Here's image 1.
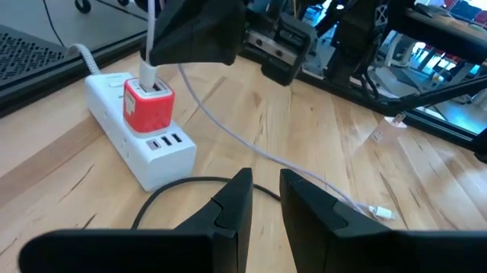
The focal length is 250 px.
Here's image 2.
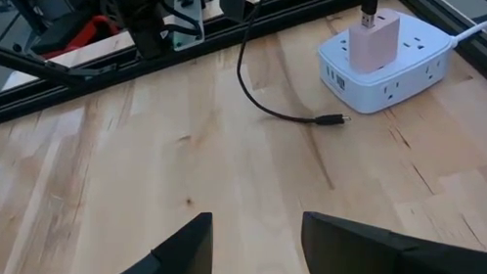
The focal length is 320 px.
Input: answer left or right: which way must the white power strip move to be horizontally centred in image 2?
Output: left
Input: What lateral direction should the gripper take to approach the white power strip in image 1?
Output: left
